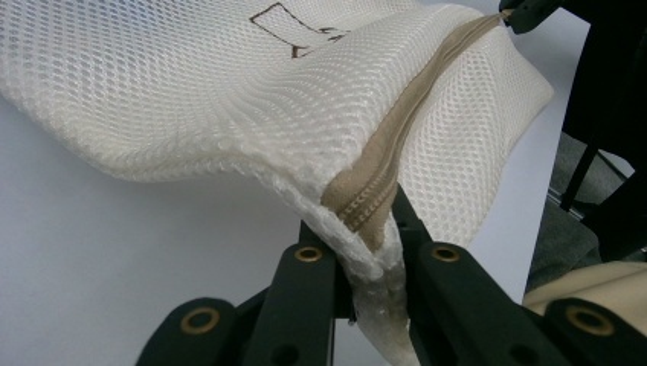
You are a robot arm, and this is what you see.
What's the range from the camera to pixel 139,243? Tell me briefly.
Roughly 13.0 centimetres from the viewpoint.
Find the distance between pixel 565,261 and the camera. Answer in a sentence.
The camera is 25.9 centimetres from pixel 565,261.
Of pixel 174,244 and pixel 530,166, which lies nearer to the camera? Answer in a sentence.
Pixel 174,244 sits closer.
